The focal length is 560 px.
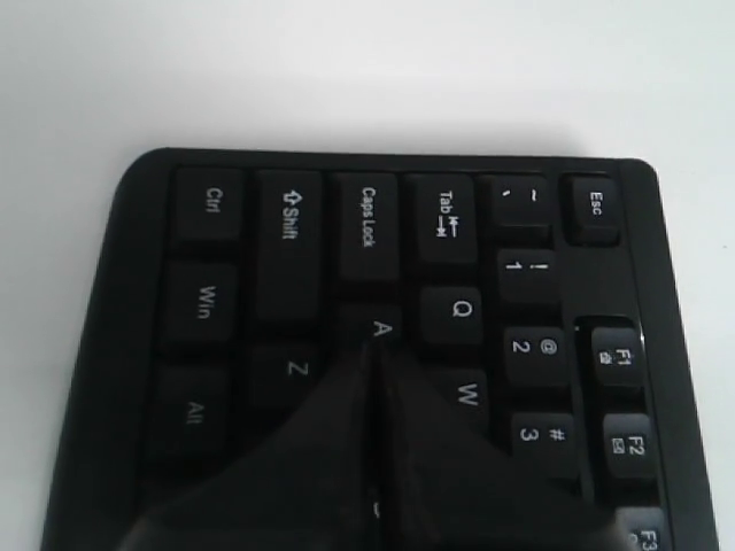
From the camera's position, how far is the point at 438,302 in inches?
5.20

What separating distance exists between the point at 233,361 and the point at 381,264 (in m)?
0.040

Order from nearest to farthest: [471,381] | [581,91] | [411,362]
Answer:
[411,362] → [471,381] → [581,91]

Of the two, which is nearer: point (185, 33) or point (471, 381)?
point (471, 381)

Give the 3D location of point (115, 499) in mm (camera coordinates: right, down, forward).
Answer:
(-52, 52, 119)

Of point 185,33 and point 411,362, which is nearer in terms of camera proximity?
point 411,362

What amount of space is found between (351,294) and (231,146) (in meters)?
0.061

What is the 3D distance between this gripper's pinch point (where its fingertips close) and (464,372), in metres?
0.023

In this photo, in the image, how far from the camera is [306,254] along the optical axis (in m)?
0.134

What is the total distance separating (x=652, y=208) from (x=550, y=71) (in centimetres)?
5.9

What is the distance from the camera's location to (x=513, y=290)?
134mm

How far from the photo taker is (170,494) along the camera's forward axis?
4.66 inches

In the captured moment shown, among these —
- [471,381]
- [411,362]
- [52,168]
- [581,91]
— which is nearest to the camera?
[411,362]

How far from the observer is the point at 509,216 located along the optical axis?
0.140m

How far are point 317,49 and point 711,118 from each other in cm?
12.7

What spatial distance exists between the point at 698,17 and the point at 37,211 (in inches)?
8.50

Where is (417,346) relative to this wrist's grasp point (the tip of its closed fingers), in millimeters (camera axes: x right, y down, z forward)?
(10, -12, 9)

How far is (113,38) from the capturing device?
0.552 feet

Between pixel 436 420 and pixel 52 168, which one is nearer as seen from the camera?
pixel 436 420

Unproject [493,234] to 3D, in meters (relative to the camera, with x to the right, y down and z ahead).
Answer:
(0.031, -0.004, 0.139)

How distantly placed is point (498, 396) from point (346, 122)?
8.9 cm

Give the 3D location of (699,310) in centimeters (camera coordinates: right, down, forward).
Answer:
(9.5, 1.7, 16.3)

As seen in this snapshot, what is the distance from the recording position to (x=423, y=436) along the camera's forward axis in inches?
3.04

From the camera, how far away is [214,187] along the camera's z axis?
0.454 feet

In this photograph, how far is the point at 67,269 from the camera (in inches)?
5.79

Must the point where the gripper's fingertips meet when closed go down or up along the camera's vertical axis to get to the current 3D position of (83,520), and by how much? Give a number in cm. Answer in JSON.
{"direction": "down", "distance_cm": 2.2}

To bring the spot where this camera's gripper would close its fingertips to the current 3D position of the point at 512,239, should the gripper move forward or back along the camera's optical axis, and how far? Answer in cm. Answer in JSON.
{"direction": "forward", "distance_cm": 1.9}
